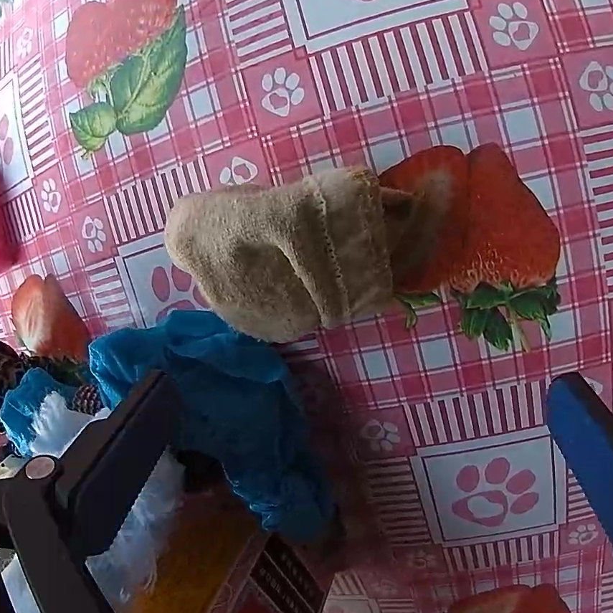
### width of the beige sock?
a: 0.005 m
b: 0.011 m
c: 0.047 m
d: 0.023 m
c: 0.047 m

### What depth does the camera see the crumpled blue cloth at?
a: 0.160 m
b: 0.042 m
c: 0.311 m
d: 0.082 m
a: 0.160 m

### I'd like to know which is nearer the camera: the printed cardboard box or the beige sock.
a: the printed cardboard box
b: the beige sock
b: the beige sock

